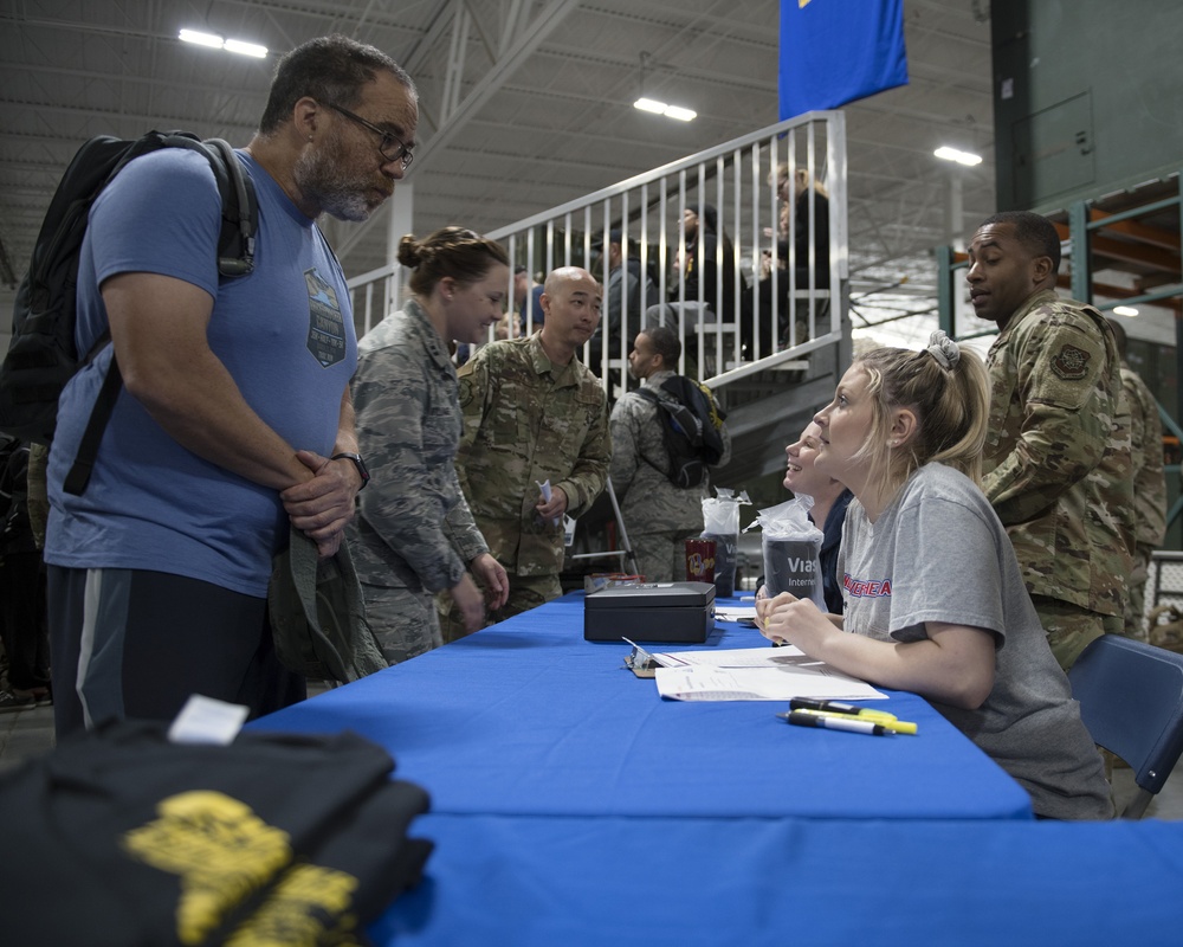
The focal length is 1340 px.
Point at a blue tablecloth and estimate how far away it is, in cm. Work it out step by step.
Location: (641, 741)
Edge pixels: (257, 723), (1026, 794)
Span in pixels = √((1026 - 257)² + (794 - 723)²) = 772 px
Actual span ≈ 78.7 cm
Depth = focal length · actual span / span in pixels = 1340 · 78.7 / 772 = 136.6 cm
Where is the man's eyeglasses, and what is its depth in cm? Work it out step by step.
Location: (386, 137)
Edge pixels: (329, 102), (411, 161)
Span in pixels = √((411 - 329)² + (161 - 102)²) = 101 px
Actual span ≈ 14.1 cm
Depth = focal length · actual span / span in pixels = 1340 · 14.1 / 101 = 187.1 cm
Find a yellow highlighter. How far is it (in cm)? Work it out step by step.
Location: (858, 716)
Edge pixels: (777, 714), (915, 727)
Span in pixels = √((915 - 777)² + (727 - 714)²) = 139 px
Actual span ≈ 14.4 cm
Depth = focal length · actual span / span in pixels = 1340 · 14.4 / 139 = 138.8 cm
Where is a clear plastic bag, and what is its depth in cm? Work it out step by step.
Location: (724, 535)
Edge pixels: (723, 488), (724, 596)
Span in pixels = √((724 - 723)² + (596 - 488)²) = 108 px
Actual span ≈ 22.2 cm
Depth = focal length · actual span / span in pixels = 1340 · 22.2 / 108 = 275.4 cm
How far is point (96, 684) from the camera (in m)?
1.58
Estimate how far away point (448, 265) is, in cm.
246.0
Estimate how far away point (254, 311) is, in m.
1.73
